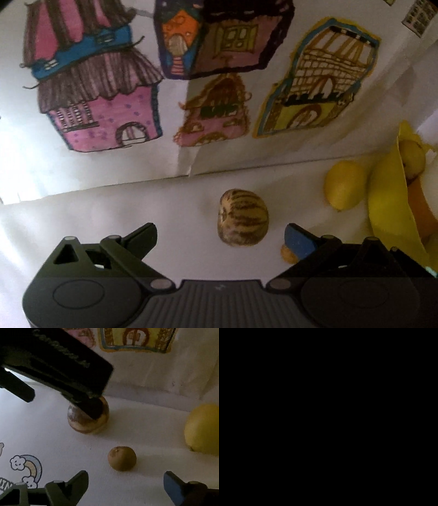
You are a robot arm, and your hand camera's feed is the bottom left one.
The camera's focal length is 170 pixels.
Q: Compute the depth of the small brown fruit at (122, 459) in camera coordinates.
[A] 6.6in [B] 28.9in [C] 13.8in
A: A
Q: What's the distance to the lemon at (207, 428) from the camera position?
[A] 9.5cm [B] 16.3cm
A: B
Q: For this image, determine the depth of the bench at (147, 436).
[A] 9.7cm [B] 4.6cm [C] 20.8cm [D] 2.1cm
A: C
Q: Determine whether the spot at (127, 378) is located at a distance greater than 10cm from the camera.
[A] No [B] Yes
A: B
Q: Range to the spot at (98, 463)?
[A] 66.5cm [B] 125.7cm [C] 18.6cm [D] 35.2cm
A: C
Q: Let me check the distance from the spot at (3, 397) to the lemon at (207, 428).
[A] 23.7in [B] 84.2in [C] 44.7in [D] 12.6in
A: D
